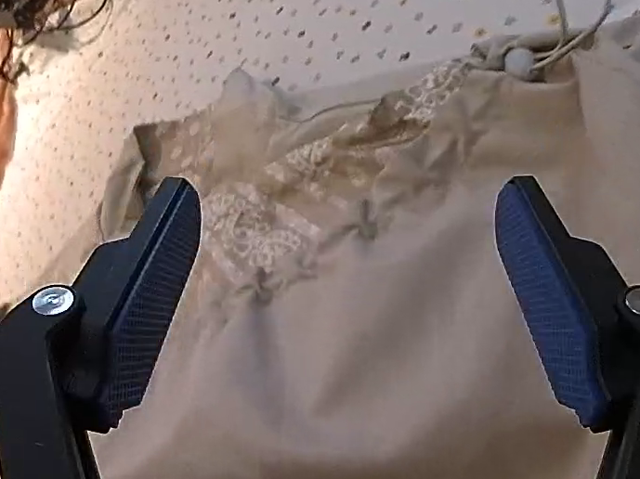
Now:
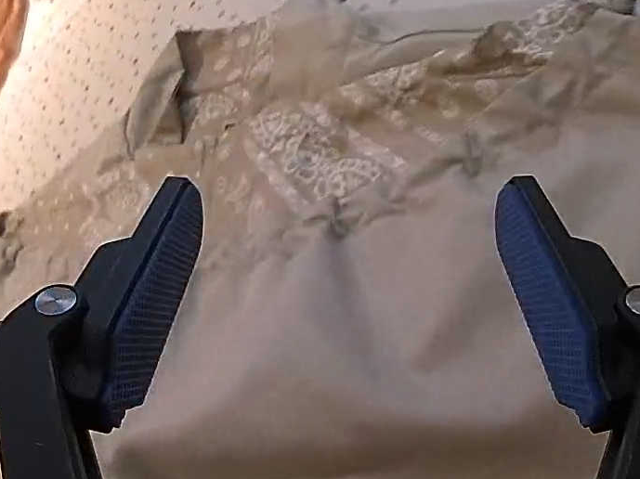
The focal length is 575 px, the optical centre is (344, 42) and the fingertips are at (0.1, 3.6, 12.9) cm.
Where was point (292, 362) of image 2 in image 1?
[218, 414]
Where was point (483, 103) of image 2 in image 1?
[380, 170]
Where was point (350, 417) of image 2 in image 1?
[259, 458]
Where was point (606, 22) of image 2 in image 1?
[480, 81]
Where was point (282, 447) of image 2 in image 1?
out of view
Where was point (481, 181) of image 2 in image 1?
[377, 244]
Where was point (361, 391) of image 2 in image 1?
[270, 436]
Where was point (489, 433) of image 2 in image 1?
[376, 470]
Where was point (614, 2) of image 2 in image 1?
[487, 60]
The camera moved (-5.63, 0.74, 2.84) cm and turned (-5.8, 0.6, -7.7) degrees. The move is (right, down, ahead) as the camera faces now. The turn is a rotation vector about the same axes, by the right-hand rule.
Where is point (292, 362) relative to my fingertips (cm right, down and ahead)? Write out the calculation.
Match in image 1: (218, 414)
Lens distortion: too large to triangulate
Depth ≈ 22.8 cm
Right of the camera ≈ -2.3 cm
Down from the camera ≈ 14.3 cm
Offset = (right, down, depth) − fingertips = (-2.3, 14.3, 22.8) − (0.1, 3.6, 12.9) = (-2.4, 10.7, 9.9) cm
If I closed now, would that point be between the fingertips? no
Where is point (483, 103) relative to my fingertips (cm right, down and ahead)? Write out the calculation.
Match in image 1: (380, 170)
Lens distortion: small
Corrected for the turn = (380, 170) rotated by (5.8, -0.6, 7.7) degrees = (360, 113)
Disparity in x = 360 − 483 = -123 px
Pixels from centre = 360 − 344 = 16 px
Depth = (focal length × move right − pixels from centre × move ahead) ÷ disparity = (575 × (-5.63) − 16 × 2.84) ÷ (-123) = (-3237.25 − 45.44) ÷ (-123) = -3282.69 ÷ (-123) = 26.7 cm
Right of the camera ≈ 6.6 cm
Down from the camera ≈ 2.9 cm
Offset = (right, down, depth) − fingertips = (6.6, 2.9, 26.7) − (0.1, 3.6, 12.9) = (6.5, -0.7, 13.8) cm
If I closed now, would that point be between the fingertips? no
